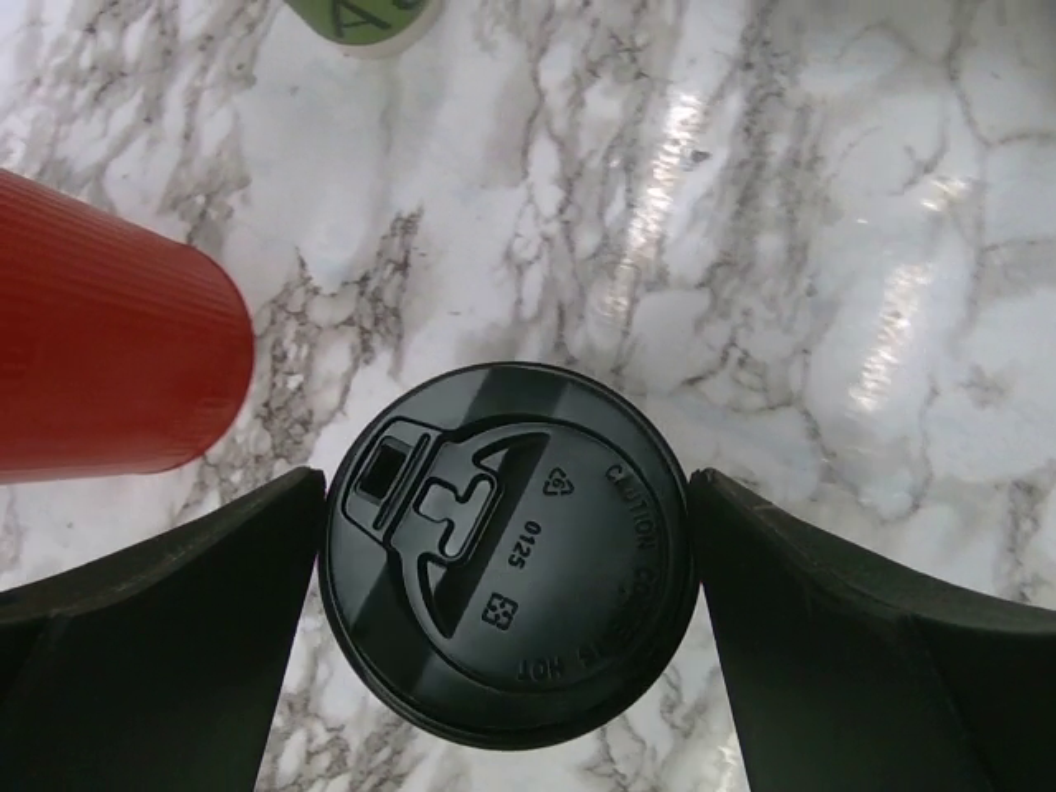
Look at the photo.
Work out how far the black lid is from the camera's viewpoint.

13.4 cm

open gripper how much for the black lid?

7.8 cm

